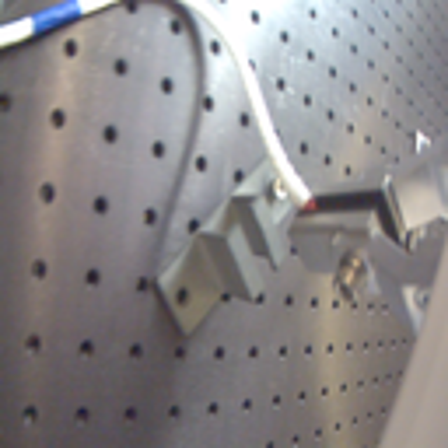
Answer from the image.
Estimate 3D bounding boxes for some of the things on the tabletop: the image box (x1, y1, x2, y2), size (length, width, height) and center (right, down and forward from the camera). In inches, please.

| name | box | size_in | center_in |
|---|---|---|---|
| gray metal bracket | [158, 161, 294, 336] | [3.5, 1.5, 1.1] | [0.4, 0.4, 7.4] |

